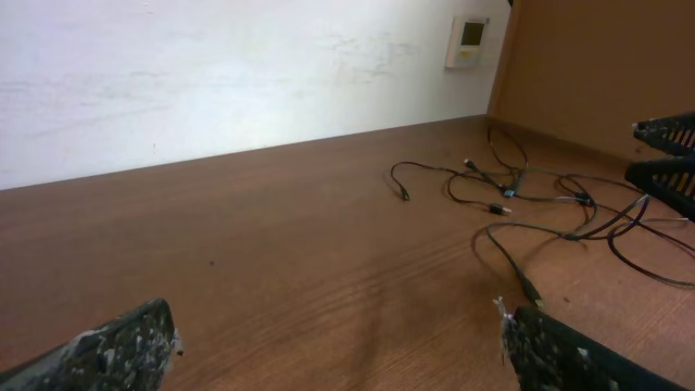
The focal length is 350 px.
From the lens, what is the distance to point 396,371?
0.922ft

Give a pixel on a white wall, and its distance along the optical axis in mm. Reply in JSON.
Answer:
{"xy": [217, 75], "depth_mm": 579}

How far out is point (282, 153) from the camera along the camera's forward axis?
66.1 cm

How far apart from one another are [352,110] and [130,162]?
0.437m

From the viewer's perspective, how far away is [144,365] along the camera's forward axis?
0.269 ft

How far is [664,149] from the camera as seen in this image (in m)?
0.317

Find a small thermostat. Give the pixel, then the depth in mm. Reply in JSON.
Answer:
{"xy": [470, 40], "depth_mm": 890}

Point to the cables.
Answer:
(521,186)

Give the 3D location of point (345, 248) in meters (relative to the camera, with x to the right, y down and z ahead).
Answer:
(-0.003, 0.061, 0.419)

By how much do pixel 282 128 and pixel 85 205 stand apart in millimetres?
353

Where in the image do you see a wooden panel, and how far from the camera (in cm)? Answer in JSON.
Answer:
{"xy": [597, 65], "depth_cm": 82.0}

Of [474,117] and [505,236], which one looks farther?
[474,117]

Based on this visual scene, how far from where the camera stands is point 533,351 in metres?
0.087

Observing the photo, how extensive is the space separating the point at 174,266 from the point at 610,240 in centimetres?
56.1

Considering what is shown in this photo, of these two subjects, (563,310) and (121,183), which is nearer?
(563,310)

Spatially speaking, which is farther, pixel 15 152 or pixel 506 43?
pixel 506 43

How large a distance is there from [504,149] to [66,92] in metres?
0.805

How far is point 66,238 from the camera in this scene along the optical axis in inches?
15.38

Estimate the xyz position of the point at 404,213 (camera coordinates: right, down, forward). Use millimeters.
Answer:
(80, 24, 504)

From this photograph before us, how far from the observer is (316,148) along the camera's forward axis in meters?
0.704

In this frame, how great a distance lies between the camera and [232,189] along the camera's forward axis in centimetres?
52.3
